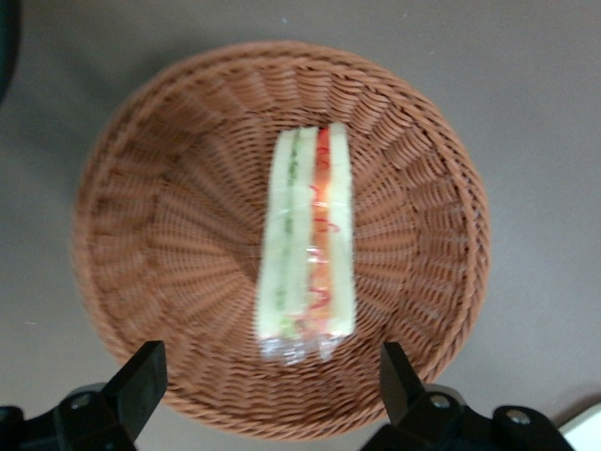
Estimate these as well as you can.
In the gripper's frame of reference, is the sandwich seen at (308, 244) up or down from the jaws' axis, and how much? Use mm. up 38
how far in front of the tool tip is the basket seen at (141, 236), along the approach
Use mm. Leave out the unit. 134
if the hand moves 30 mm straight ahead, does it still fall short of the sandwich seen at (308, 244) yes
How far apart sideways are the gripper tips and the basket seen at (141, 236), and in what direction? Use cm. left 11.6
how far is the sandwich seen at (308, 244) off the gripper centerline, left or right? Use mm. right 15
